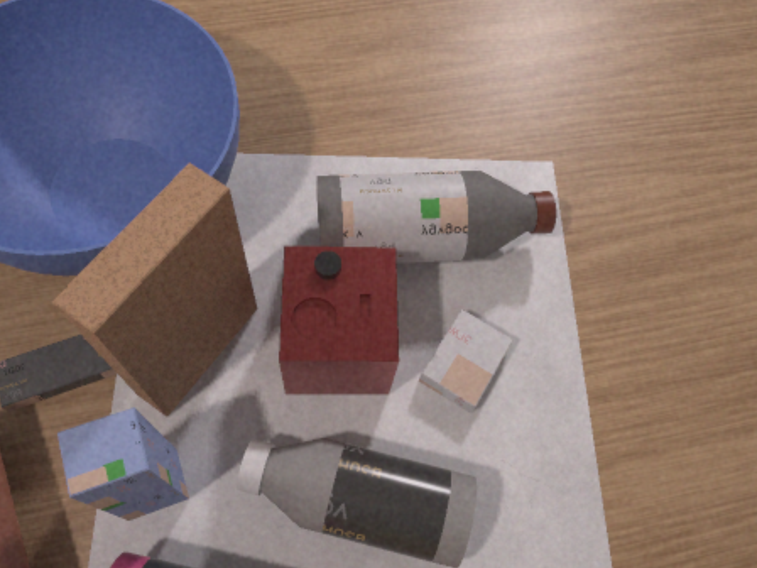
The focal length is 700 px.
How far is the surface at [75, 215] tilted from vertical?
90 degrees
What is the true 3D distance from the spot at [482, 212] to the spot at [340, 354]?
14 centimeters
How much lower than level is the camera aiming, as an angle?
66 degrees
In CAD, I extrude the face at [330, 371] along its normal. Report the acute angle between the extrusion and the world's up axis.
90 degrees
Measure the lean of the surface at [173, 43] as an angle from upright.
14 degrees
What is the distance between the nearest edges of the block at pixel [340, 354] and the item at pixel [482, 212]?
1 centimeter
